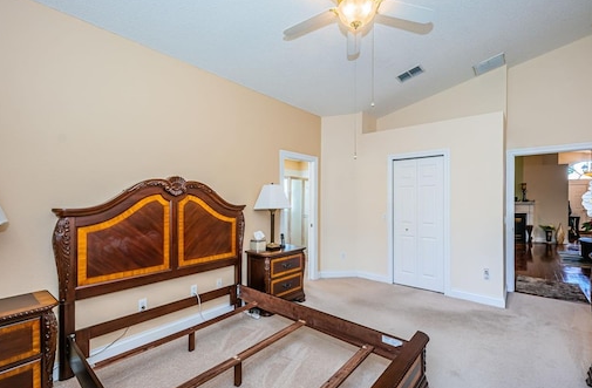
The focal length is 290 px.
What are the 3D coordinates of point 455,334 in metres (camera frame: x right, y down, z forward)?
(1.59, 1.40, 2.78)

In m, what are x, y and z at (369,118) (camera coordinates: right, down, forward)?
(1.30, -1.29, 5.03)

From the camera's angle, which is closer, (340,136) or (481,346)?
(481,346)

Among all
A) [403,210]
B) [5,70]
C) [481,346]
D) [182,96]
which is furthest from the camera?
[403,210]

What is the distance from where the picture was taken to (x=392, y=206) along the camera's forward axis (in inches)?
177

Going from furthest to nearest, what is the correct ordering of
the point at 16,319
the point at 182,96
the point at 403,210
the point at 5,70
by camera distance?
the point at 403,210 > the point at 182,96 > the point at 5,70 > the point at 16,319

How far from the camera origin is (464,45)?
3352 millimetres

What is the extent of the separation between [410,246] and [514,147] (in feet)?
6.87

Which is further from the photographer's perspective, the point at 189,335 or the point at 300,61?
the point at 300,61

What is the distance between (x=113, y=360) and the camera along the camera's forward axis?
6.36ft

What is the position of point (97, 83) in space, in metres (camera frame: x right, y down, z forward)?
(-1.64, -0.91, 2.54)

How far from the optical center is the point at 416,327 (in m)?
2.95

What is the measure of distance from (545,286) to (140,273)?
5.49 meters

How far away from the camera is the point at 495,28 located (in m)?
3.10

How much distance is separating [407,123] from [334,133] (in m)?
1.28

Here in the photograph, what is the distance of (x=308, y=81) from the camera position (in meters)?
3.75

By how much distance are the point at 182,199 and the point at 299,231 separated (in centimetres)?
370

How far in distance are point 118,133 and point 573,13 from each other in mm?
4828

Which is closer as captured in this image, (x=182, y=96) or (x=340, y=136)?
(x=182, y=96)

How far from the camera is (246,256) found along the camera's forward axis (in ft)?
11.9

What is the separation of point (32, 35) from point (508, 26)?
434 cm

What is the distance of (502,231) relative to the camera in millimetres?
3514

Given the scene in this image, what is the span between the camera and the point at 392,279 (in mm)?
4452
